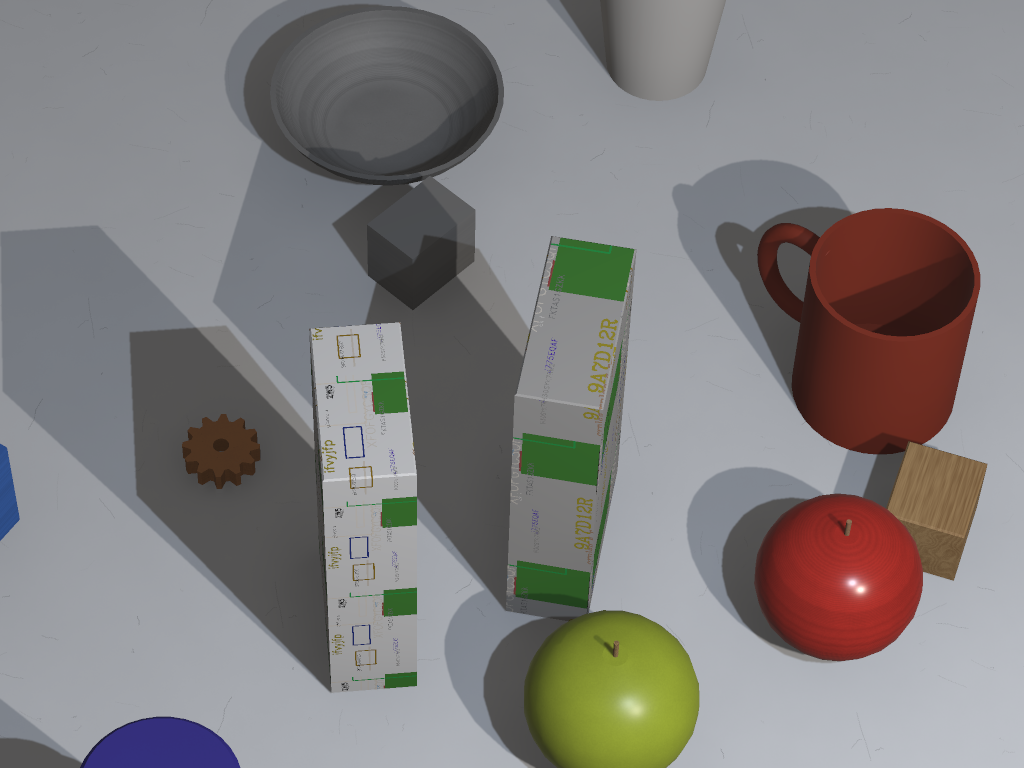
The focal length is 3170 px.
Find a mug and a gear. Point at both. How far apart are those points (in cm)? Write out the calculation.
Mug: at (885, 296), depth ≈ 161.2 cm
Gear: at (224, 440), depth ≈ 157.1 cm
Difference across the image ≈ 34.1 cm
Depth difference = 161.2 − 157.1 = 4.1 cm
Total distance = √(difference across the image² + depth difference²) = √(34.1² + 4.1²) = 34.3 cm
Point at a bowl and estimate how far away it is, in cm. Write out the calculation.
Pixel: (387, 94)
Edges: (270, 96), (503, 96)
Span in pixels = 503 − 270 = 233 px
Physical span ≈ 12.4 cm
Distance = focal length × physical span / span in pixels = 3170 × 12.4 / 233 = 168.7 cm
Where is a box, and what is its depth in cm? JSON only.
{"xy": [568, 427], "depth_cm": 139.7}
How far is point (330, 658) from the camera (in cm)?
147.0
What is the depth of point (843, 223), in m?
1.555
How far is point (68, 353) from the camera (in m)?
1.613
